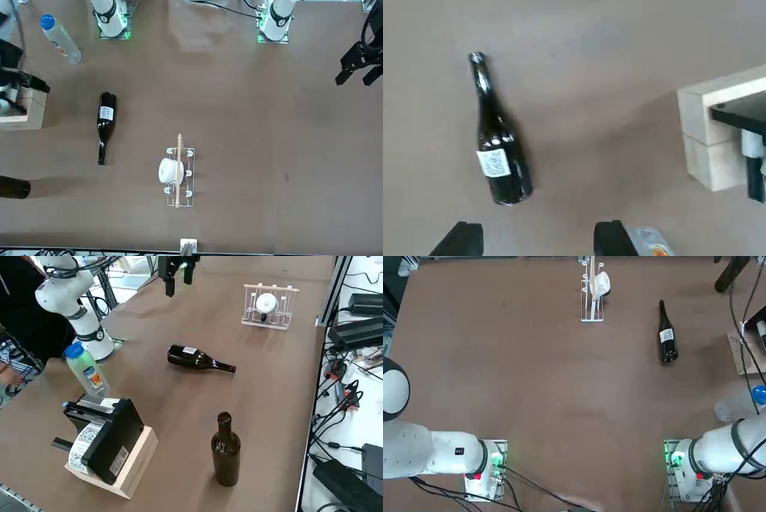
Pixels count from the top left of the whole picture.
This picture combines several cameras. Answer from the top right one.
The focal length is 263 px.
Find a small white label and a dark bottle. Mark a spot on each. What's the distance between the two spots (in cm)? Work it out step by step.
Small white label: pixel (494, 163), depth ≈ 49.0 cm
Dark bottle: pixel (506, 183), depth ≈ 50.3 cm
Difference in the image plane ≈ 4.4 cm
Depth difference = 50.3 - 49.0 = 1.3 cm
Distance = √(difference in the image plane² + depth difference²) = √(4.4² + 1.3²) = 4.6 cm
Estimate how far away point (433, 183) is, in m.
0.586
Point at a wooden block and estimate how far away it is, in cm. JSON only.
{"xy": [726, 145], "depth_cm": 48.8}
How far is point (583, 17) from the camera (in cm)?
50.3
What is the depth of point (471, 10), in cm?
49.0
